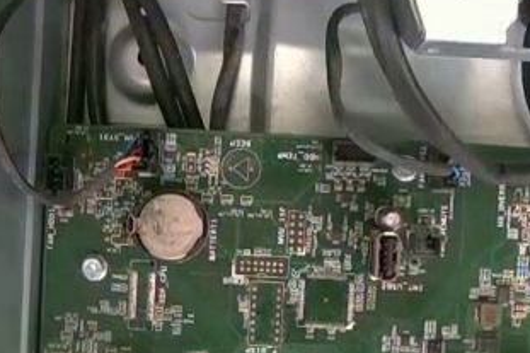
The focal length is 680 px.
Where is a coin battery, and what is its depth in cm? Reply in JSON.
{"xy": [166, 225], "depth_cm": 20.4}
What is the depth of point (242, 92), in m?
0.224
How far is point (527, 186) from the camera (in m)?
0.210
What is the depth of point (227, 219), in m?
0.210
